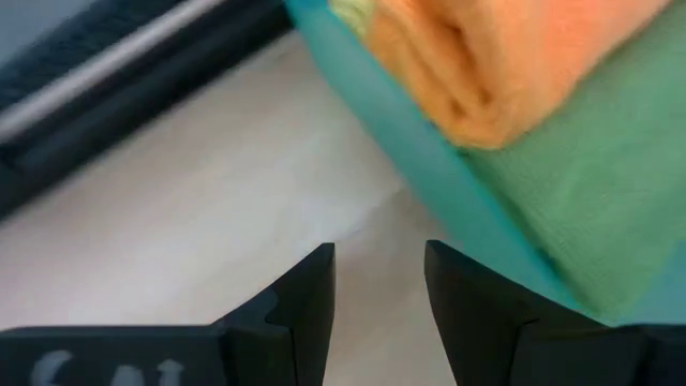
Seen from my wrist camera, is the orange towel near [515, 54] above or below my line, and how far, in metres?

up: 0.060

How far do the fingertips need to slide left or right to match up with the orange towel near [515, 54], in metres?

right: 0.034

